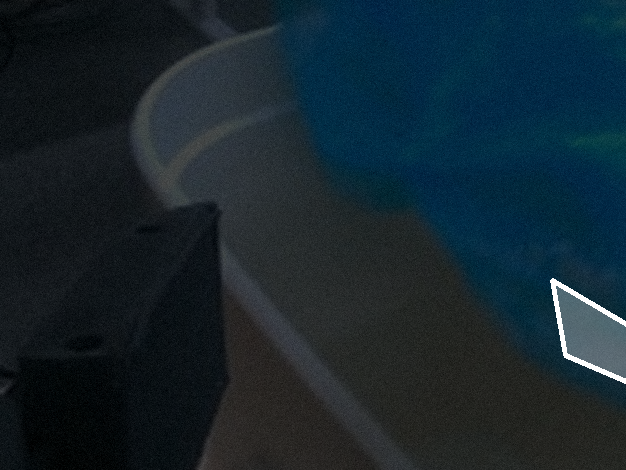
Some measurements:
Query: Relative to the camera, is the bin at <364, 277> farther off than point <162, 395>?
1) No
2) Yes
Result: 2
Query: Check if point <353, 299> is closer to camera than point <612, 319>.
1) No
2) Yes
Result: 1
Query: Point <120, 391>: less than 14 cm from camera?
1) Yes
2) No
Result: 1
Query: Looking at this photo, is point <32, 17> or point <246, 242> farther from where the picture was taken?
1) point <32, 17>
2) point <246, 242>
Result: 1
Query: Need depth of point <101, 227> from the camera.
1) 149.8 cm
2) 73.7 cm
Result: 1
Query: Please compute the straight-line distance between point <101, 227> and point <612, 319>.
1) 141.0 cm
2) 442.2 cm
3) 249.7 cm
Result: 1
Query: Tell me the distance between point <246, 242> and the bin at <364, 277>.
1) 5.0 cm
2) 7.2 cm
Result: 1
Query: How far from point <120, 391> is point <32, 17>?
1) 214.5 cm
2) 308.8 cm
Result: 1
